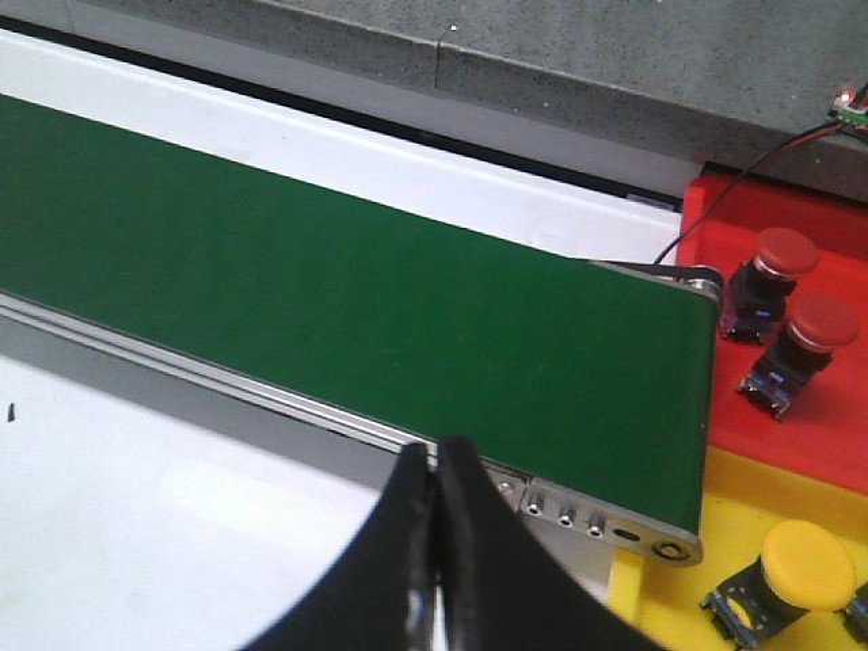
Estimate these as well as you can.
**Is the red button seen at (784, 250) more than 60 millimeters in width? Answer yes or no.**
No

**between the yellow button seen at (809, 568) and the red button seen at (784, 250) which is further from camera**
The red button

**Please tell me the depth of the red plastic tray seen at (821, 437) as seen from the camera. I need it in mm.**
414 millimeters

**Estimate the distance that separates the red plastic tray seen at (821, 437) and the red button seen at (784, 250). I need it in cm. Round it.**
12 centimeters

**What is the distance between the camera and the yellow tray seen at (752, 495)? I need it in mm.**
377 millimeters

